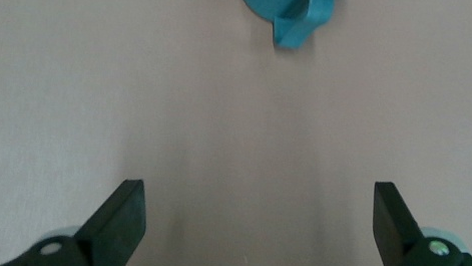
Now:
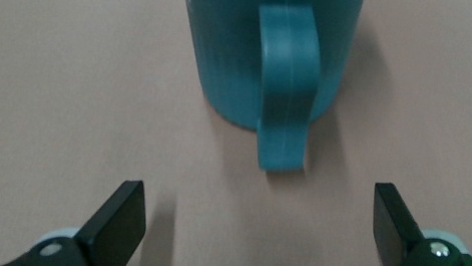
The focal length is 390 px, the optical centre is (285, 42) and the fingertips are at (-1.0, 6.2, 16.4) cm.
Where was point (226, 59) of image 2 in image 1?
out of view
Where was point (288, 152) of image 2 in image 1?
[297, 40]
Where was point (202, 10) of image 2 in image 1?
out of view
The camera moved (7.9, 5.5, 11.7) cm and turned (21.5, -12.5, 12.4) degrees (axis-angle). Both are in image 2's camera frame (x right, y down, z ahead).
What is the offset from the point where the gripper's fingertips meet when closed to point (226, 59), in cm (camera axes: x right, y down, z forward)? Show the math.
In image 1: out of view, so can't triangulate
Depth by eye ≈ 15.5 cm
Right of the camera = (x − centre x) × depth ÷ focal length = (226 − 285) × 15.5 ÷ 390 = -2.3 cm
Down from the camera = (y − centre y) × depth ÷ focal length = (59 − 42) × 15.5 ÷ 390 = 0.7 cm
From the fingertips = (right, down, depth) − fingertips = (-2.3, 0.7, 15.5) − (-1.0, 6.2, 16.4) = (-1.3, -5.5, -0.9) cm
Between the fingers? no
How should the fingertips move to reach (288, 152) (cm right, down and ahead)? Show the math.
In image 1: (297, 40)
Lens distortion: small
With the camera's turn undone = (297, 40) rotated by (-21.5, 12.5, -12.4) degrees = (405, 182)
Shift in x = 405 − 288 = 117 px
Pixels from centre = 405 − 285 = 120 px
Depth = (focal length × move right − pixels from centre × move ahead) ÷ shift = (390 × 7.9 − 120 × 11.7) ÷ 117 = (3081 − 1404) ÷ 117 = 1677 ÷ 117 = 14.3 cm
Right of the camera = (x − centre x) × depth ÷ focal length = (288 − 285) × 14.3 ÷ 390 = 0.1 cm
Down from the camera = (y − centre y) × depth ÷ focal length = (152 − 42) × 14.3 ÷ 390 = 4.0 cm
From the fingertips = (right, down, depth) − fingertips = (0.1, 4.0, 14.3) − (-1.0, 6.2, 16.4) = (1.1, -2.2, -2.1) cm
Between the fingers? no
